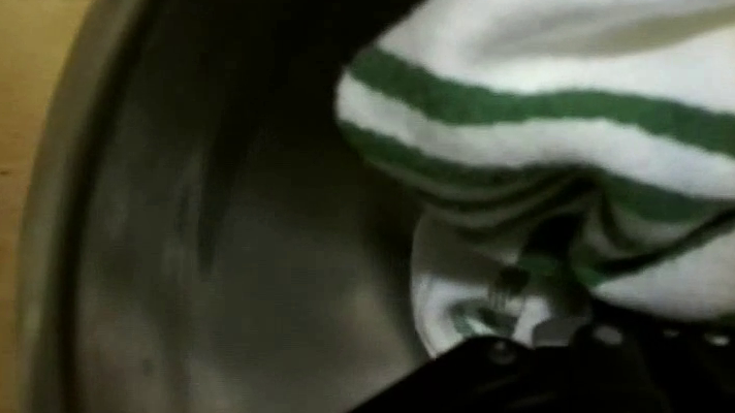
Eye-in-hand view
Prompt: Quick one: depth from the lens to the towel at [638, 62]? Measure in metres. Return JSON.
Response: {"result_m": 0.104}

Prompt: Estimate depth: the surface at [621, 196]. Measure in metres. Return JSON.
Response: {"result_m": 0.109}

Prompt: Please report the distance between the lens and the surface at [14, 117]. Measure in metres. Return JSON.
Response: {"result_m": 0.251}

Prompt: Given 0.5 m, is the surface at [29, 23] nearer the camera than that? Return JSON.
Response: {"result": true}

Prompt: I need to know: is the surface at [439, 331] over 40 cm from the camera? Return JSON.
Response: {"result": false}

